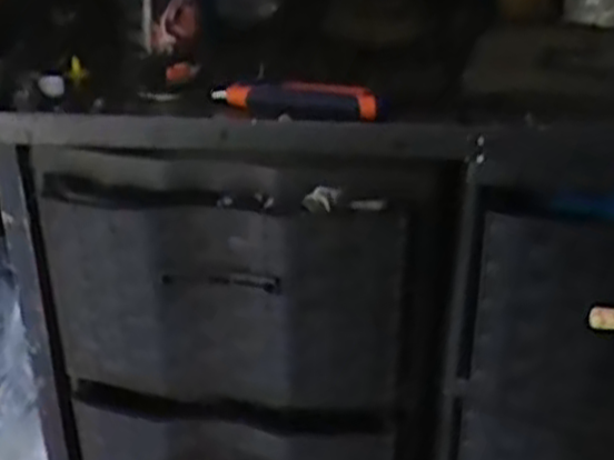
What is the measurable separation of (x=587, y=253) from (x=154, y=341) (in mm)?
359

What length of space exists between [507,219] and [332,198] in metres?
0.13

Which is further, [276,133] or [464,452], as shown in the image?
[464,452]

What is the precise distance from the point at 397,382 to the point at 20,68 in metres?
0.43

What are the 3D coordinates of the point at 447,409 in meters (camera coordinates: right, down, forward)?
(0.124, 0.158, 0.758)

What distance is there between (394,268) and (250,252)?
0.12 m

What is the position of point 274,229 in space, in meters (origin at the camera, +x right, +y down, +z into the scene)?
(-0.025, 0.000, 0.657)

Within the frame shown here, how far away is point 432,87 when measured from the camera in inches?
31.07

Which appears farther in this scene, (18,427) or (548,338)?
(18,427)

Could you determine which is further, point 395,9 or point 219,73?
point 395,9

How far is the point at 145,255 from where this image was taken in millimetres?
685

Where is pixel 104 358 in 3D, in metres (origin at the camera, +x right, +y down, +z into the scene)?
(-0.180, 0.114, 0.751)

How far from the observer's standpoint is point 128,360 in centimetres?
74.4

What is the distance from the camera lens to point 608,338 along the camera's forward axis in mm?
637

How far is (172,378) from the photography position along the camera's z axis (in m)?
0.74

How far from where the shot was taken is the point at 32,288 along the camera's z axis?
755 millimetres

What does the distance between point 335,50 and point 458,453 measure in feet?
1.49

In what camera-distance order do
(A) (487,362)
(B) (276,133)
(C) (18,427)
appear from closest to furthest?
(B) (276,133), (A) (487,362), (C) (18,427)

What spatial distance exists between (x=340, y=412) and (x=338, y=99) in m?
0.27

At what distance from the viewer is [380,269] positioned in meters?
0.69

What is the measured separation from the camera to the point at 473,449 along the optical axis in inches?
30.15

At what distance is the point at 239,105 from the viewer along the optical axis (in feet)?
2.35

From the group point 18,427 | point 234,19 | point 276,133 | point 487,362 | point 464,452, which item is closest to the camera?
point 276,133
